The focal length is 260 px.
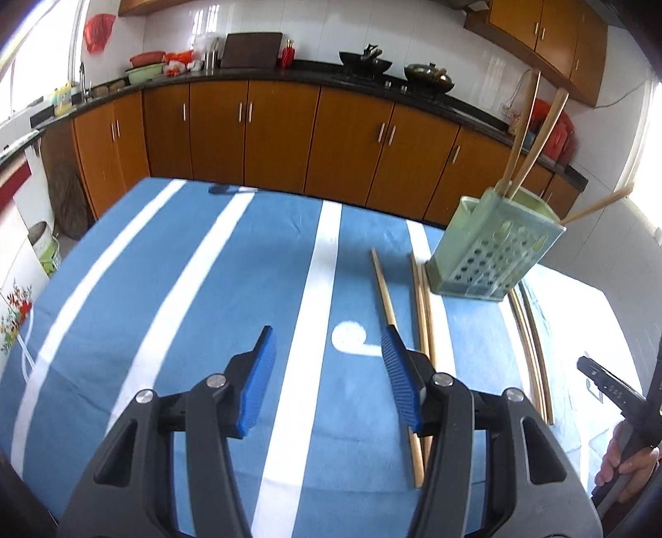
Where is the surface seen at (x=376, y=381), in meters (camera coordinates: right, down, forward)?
(0.039, 0.094, 0.197)

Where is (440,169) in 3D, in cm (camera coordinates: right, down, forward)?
(61.8, -56.6, 125.4)

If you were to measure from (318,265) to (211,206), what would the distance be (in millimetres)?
179

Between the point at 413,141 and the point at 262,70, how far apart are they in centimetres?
96.4

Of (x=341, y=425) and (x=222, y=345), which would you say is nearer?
(x=341, y=425)

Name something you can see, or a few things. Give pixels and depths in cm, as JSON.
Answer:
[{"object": "striped cloth", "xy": [166, 331], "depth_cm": 18.7}]

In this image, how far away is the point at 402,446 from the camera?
0.518ft

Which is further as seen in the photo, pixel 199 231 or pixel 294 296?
pixel 199 231

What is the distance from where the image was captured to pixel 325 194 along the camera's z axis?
1462 mm

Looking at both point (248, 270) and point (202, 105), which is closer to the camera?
point (248, 270)

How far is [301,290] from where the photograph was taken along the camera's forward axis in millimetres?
250

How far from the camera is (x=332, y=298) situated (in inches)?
9.87

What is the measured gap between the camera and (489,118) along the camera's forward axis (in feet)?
4.548

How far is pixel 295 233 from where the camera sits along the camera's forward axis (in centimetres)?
30.9

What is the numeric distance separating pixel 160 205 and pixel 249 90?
1.105 metres

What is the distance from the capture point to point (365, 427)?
167 millimetres

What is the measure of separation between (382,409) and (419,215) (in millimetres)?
1487

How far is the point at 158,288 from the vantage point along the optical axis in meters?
0.214
